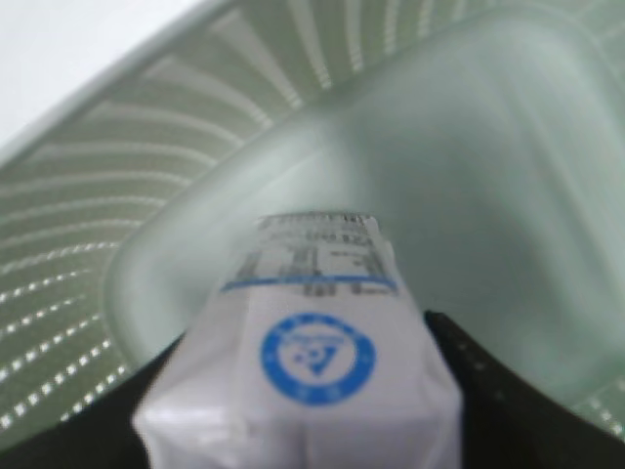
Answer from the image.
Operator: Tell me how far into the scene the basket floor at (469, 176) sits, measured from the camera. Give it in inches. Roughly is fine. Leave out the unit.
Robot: 6
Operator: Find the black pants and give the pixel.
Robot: no black pants visible
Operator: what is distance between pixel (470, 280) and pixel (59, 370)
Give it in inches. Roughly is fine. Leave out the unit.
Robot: 5
